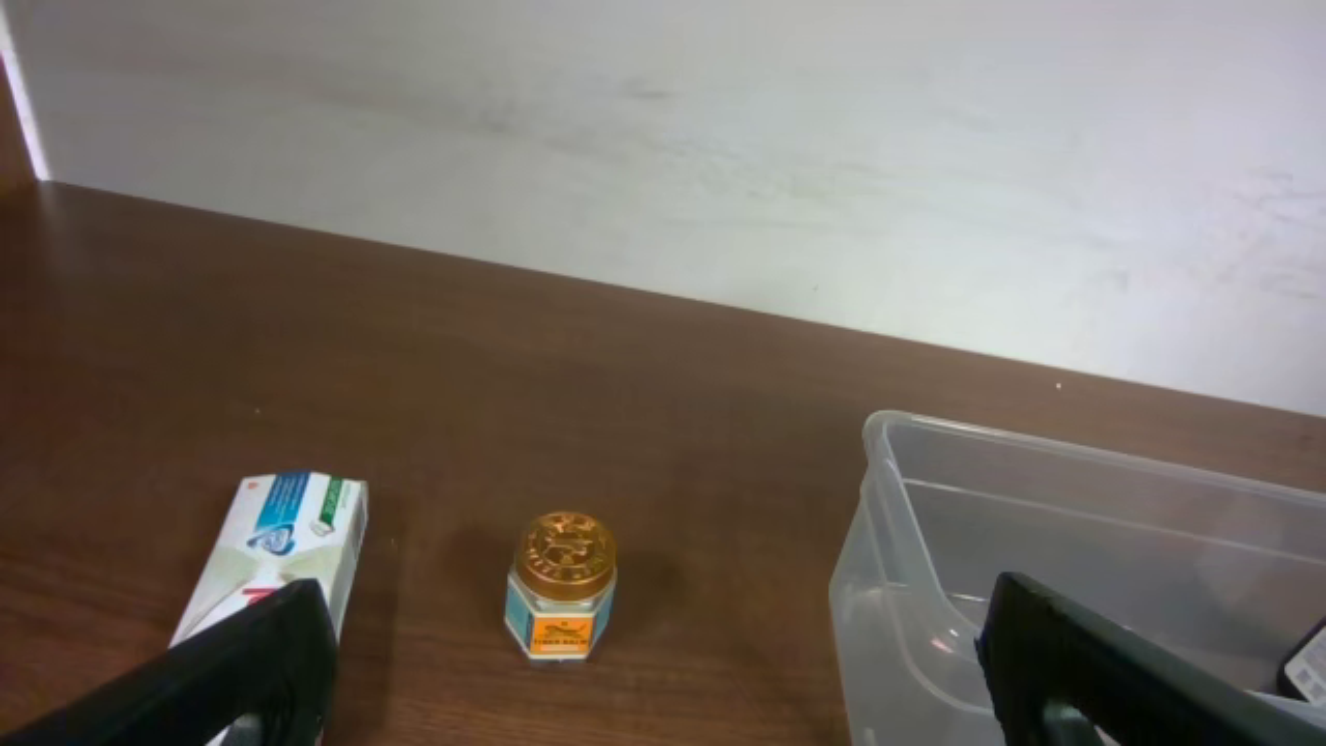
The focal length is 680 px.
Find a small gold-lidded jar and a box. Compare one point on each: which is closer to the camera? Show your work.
Small gold-lidded jar: at (564, 568), depth ≈ 25.5 cm
Box: at (1182, 548), depth ≈ 31.6 cm
Depths: 25.5 < 31.6
Answer: small gold-lidded jar
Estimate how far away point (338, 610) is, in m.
0.26
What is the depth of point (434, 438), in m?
0.39
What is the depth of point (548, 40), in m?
0.53
